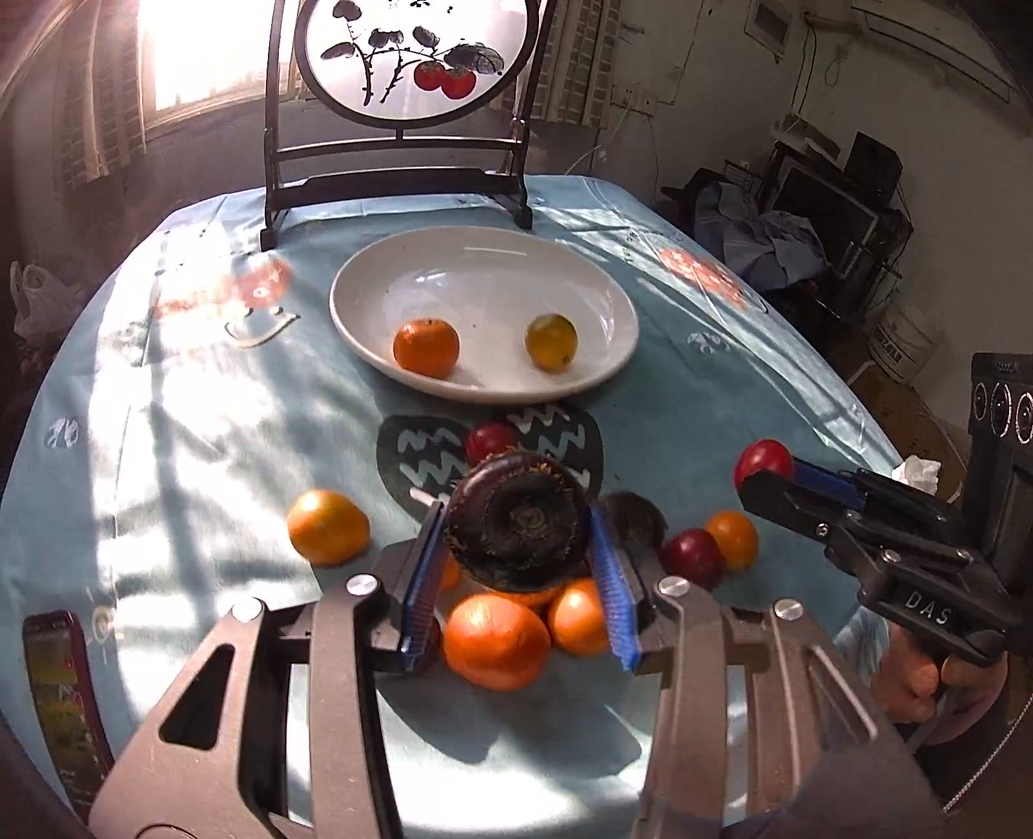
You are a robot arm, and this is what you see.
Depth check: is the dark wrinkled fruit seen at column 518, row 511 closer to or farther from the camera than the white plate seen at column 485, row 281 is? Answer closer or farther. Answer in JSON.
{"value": "closer"}
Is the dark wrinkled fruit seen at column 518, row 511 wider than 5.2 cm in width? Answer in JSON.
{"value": false}
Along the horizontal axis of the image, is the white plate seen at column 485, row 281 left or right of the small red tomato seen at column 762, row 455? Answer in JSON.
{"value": "left"}
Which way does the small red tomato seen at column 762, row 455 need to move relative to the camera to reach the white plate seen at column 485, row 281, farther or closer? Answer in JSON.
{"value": "farther"}
